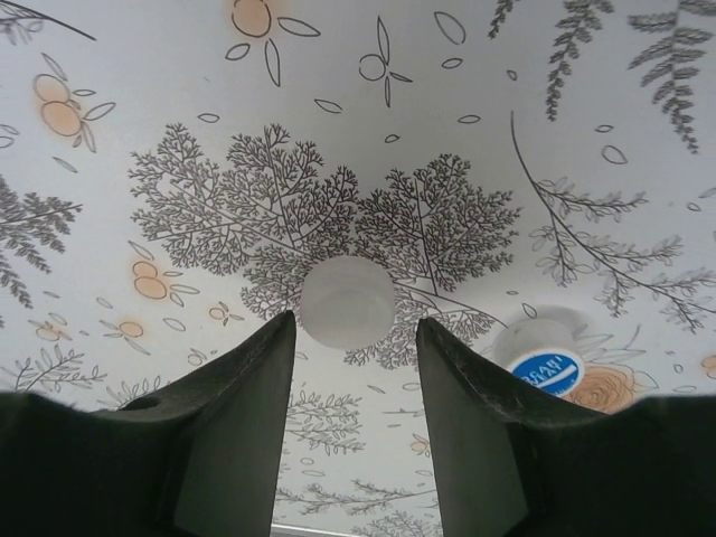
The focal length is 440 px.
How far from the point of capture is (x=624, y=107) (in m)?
0.117

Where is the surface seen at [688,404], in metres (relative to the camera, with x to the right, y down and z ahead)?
(0.026, 0.011, 0.034)

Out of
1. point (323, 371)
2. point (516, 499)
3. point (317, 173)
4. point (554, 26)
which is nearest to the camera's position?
point (516, 499)

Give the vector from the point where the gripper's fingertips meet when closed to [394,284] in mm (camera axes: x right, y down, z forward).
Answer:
(14, -13, 3)

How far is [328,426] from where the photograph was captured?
0.657 feet

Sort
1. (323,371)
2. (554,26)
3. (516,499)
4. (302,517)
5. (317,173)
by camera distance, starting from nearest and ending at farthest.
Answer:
(516,499) < (554,26) < (317,173) < (323,371) < (302,517)

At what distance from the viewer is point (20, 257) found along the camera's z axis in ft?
0.487

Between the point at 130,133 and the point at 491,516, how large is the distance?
127 millimetres

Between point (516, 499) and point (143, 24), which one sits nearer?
point (516, 499)

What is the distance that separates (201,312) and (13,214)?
0.217 feet

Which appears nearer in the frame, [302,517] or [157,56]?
[157,56]

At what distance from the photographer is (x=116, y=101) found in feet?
0.387

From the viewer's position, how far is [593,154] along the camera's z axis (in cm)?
12.5

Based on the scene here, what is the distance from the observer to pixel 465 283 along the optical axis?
0.151 metres

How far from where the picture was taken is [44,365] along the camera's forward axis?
0.179 metres

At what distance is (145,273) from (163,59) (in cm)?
7.2

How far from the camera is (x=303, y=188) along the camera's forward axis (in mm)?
132

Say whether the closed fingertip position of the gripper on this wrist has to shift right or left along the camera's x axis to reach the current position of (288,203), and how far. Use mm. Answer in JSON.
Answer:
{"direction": "left", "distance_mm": 20}

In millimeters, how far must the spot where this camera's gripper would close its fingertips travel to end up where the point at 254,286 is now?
38

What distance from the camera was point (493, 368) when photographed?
3.82 inches

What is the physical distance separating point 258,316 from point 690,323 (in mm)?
159

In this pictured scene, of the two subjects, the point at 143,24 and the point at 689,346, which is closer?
the point at 143,24

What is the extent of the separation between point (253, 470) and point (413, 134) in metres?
0.093

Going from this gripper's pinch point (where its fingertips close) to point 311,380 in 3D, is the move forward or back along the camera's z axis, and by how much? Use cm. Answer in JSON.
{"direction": "forward", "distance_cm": 3.3}

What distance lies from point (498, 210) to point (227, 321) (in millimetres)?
103

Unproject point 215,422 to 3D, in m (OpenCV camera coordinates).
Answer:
(-0.022, 0.024, 0.068)

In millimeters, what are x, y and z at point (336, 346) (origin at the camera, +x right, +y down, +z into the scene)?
(-8, 27, 152)
